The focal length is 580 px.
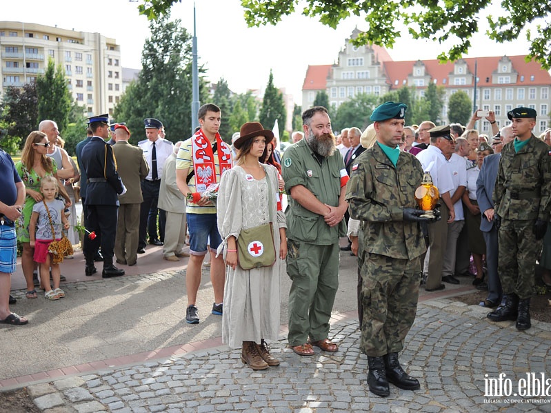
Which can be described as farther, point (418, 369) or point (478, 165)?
point (478, 165)

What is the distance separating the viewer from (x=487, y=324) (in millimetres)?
6416

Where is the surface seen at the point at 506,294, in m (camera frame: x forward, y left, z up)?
(6.55, -2.61, -1.00)

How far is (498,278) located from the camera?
7.05m

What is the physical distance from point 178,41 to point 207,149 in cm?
5738

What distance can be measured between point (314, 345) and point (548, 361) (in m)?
2.16

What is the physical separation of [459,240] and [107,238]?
17.5 ft

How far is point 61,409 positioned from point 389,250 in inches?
109

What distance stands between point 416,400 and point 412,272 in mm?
1001

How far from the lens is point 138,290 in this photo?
26.1ft

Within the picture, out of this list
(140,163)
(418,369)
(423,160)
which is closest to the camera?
(418,369)

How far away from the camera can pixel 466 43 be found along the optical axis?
31.7ft

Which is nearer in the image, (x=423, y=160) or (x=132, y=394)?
(x=132, y=394)

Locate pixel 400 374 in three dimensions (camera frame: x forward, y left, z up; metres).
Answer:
(4.75, -1.02, -1.37)

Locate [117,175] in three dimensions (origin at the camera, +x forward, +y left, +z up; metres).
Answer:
(8.65, 2.34, 0.46)

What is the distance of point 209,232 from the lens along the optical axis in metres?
6.66

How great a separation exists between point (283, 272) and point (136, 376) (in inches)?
171

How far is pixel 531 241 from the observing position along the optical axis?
6.31m

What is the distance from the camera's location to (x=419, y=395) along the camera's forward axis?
4.58 meters

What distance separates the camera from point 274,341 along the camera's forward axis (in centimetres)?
566

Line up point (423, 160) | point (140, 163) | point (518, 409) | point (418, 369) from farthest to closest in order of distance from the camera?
point (140, 163)
point (423, 160)
point (418, 369)
point (518, 409)

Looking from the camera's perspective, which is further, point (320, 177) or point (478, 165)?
point (478, 165)

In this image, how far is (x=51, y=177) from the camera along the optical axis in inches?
297
